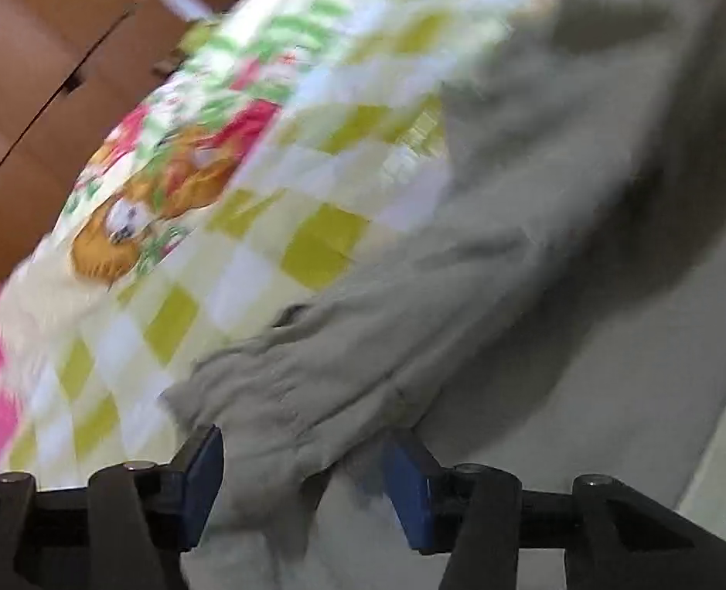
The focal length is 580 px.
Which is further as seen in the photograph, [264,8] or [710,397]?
[264,8]

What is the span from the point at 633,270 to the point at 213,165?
1.720ft

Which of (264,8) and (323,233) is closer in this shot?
(323,233)

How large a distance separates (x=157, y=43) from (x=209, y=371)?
222.2cm

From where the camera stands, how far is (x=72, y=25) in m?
1.839

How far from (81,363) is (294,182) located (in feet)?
0.916

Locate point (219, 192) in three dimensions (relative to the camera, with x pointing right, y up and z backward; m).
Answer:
(-0.156, 0.113, -0.611)

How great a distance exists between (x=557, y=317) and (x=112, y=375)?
390 mm

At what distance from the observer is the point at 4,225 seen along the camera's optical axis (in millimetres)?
1915

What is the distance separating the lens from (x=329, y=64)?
58.6 cm

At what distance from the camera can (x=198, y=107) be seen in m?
0.901

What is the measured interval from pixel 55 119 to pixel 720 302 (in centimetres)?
227.2

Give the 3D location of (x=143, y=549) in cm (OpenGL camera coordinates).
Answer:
(-2.9, -3.5, -6.9)

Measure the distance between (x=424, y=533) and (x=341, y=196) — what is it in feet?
0.953

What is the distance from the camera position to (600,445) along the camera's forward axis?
0.168 meters

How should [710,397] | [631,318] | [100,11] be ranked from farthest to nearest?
[100,11], [631,318], [710,397]

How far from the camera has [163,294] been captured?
459 millimetres

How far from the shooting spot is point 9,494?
77 mm

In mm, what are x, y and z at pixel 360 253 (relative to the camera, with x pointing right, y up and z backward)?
(-1, 24, -328)

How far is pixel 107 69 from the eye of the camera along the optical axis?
1.971 meters

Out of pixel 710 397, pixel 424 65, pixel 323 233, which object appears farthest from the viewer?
pixel 424 65

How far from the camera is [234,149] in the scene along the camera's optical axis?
616mm
